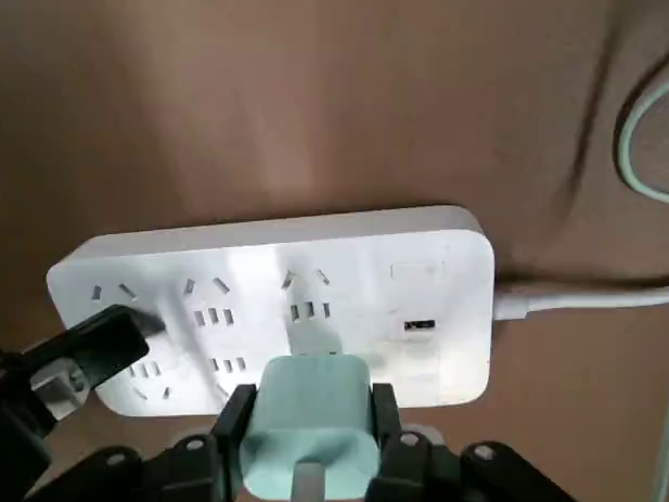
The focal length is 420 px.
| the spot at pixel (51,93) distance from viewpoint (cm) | 16.7 |
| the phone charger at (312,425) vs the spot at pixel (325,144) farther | spot at pixel (325,144) |
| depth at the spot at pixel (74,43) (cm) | 15.9 |
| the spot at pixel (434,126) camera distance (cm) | 16.5 |
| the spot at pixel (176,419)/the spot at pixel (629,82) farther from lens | spot at pixel (176,419) |
